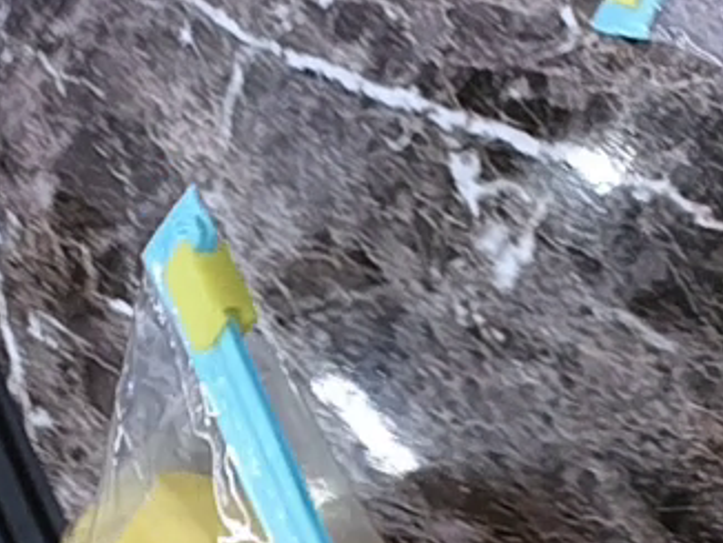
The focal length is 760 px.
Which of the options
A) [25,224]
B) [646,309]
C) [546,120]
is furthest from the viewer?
[25,224]

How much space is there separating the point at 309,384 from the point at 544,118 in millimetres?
104

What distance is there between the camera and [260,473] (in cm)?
9.3

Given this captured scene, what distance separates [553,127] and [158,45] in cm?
18.6

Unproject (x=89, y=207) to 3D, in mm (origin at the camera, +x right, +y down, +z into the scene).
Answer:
(-116, -28, 311)

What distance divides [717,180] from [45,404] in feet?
0.883

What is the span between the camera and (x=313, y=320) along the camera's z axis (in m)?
0.232

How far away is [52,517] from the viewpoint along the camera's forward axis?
286 mm

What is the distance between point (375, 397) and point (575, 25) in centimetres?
12.1

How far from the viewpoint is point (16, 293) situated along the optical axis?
332 mm

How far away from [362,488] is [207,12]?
199mm

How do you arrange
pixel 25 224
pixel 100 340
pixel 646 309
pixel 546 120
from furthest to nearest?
pixel 25 224 > pixel 100 340 > pixel 546 120 > pixel 646 309

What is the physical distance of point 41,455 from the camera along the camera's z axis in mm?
298

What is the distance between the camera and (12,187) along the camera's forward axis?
13.99 inches

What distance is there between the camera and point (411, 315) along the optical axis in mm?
213

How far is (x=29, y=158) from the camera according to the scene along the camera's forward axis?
0.352 metres

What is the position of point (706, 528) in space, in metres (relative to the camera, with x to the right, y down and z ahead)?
(0.080, 0.059, 0.157)

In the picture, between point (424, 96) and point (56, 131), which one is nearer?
point (424, 96)

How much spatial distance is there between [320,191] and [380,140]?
0.025 metres

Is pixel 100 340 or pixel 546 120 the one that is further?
pixel 100 340

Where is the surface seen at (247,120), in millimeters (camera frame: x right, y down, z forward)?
(-41, -54, 268)

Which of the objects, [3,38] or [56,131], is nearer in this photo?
[56,131]

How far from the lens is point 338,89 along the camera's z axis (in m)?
0.247
